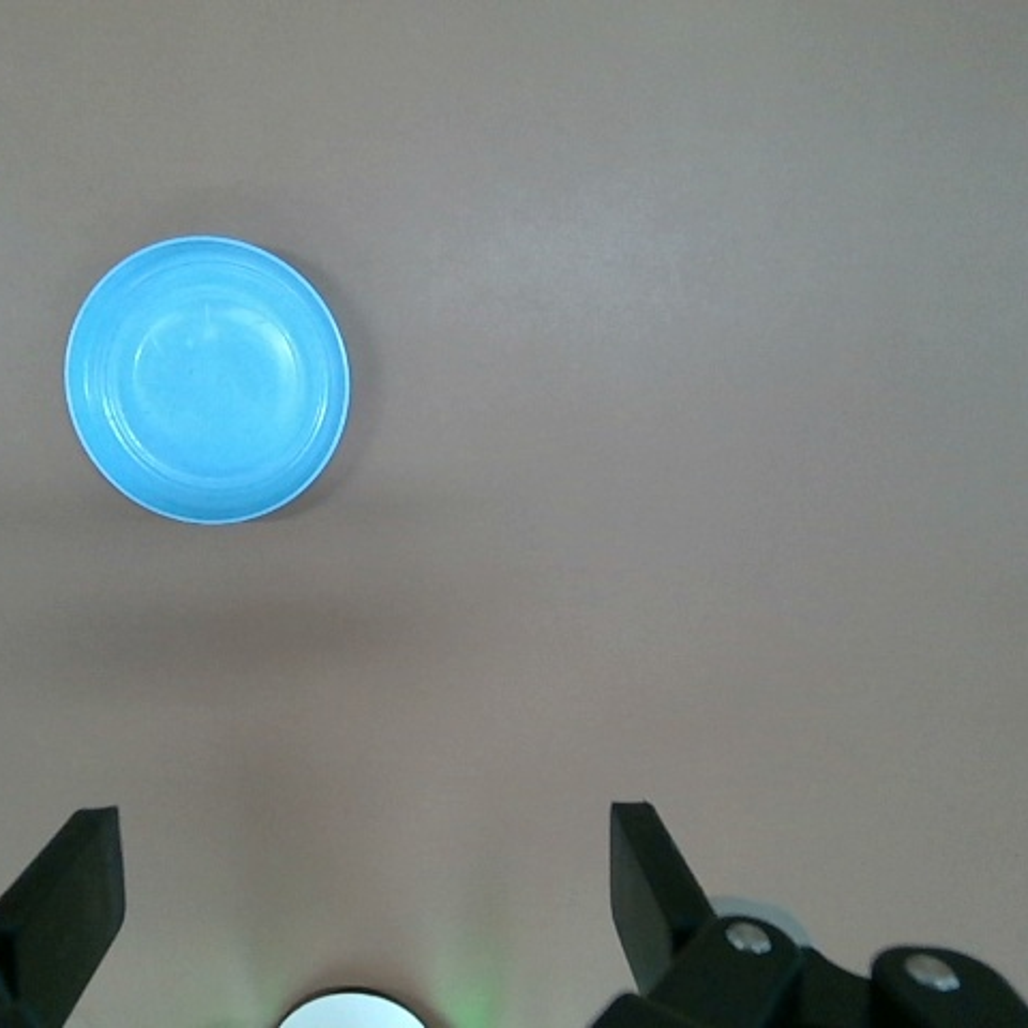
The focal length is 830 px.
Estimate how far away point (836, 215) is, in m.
0.568
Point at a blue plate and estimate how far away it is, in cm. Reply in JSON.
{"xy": [208, 365], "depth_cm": 59.2}
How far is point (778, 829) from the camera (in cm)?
65.6
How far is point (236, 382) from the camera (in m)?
0.594
